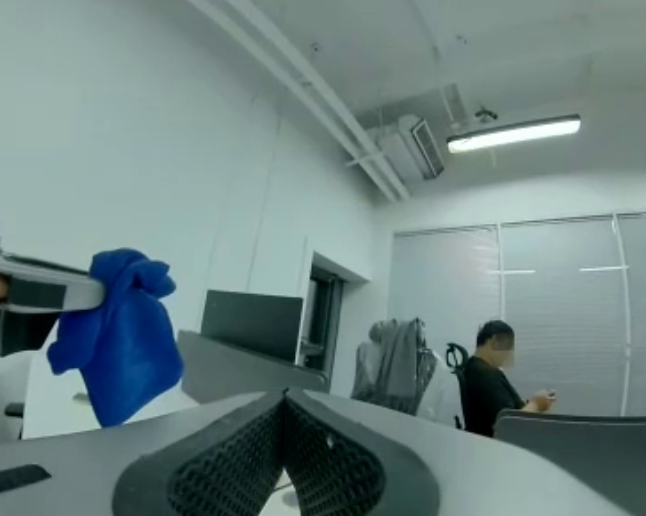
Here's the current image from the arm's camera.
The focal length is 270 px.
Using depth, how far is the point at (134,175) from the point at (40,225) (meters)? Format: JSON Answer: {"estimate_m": 0.52}
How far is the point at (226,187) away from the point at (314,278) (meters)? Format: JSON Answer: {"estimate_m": 1.54}
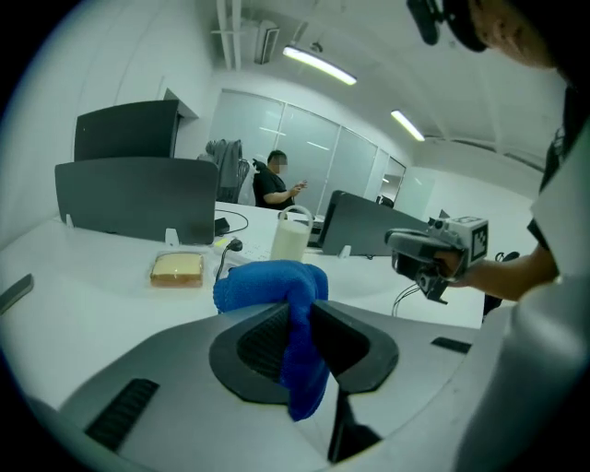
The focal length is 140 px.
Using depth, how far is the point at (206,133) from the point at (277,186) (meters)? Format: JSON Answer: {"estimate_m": 1.80}
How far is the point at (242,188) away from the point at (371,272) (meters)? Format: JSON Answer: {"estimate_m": 1.25}
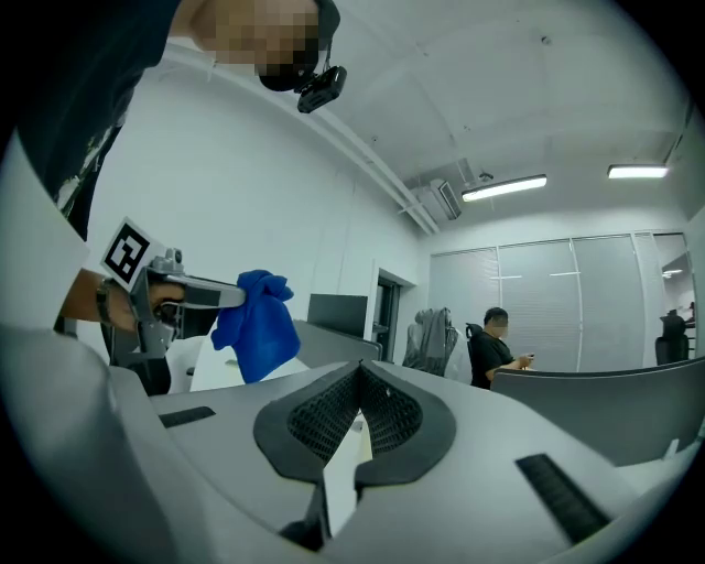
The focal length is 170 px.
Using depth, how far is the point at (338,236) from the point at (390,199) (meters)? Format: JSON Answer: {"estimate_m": 1.36}
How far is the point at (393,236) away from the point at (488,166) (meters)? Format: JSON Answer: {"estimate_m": 2.04}
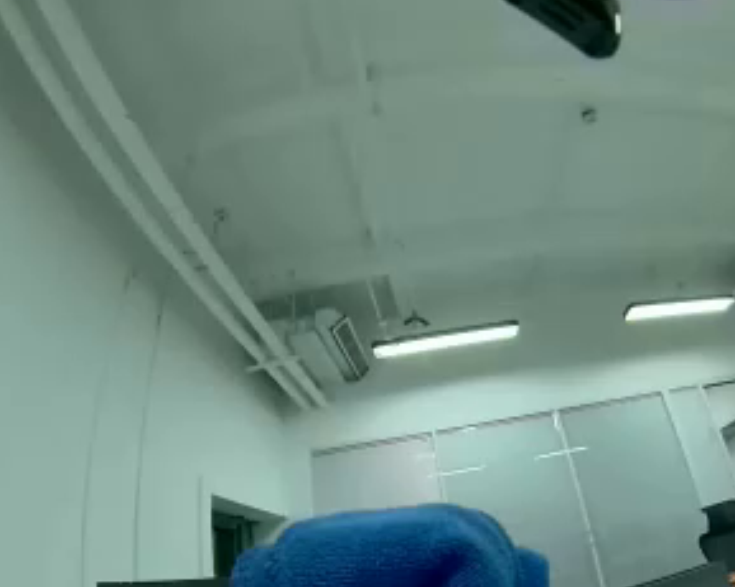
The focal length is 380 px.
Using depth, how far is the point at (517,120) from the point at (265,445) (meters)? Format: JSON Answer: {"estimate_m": 3.08}
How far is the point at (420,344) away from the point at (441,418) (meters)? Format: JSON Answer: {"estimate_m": 0.86}
